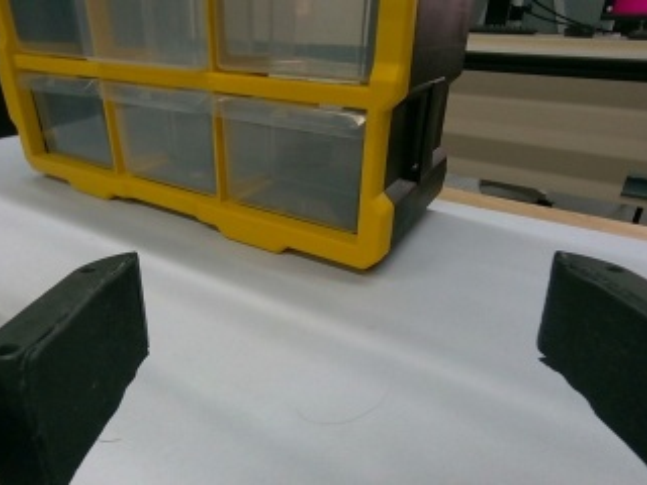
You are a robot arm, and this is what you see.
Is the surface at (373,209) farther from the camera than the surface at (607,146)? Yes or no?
no
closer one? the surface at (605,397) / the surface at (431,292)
That's the surface at (605,397).
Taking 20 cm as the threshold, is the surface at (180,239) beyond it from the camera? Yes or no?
yes
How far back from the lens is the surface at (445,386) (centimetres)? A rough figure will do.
It's 21 cm away.
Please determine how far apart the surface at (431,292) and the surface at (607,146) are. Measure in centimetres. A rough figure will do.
Around 124 cm.
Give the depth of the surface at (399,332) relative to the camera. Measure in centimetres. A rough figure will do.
Somewhere near 24 cm.
